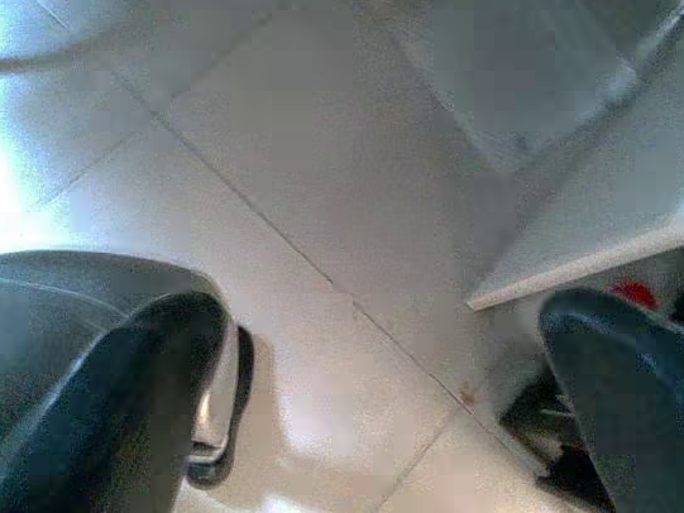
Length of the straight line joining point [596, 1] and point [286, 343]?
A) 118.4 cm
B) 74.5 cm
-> B) 74.5 cm
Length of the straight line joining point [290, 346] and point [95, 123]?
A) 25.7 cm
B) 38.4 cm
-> B) 38.4 cm
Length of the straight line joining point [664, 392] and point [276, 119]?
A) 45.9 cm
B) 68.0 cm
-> B) 68.0 cm
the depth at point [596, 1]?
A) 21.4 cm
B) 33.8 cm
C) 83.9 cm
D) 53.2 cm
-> C) 83.9 cm
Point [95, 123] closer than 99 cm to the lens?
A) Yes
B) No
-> A) Yes
